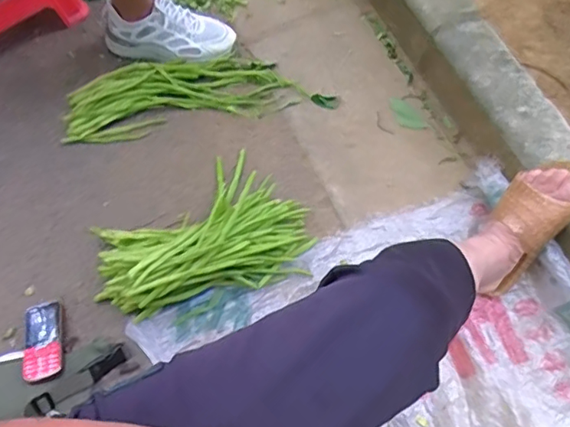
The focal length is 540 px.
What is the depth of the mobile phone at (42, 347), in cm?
76.2
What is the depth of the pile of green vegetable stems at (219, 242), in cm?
78.1
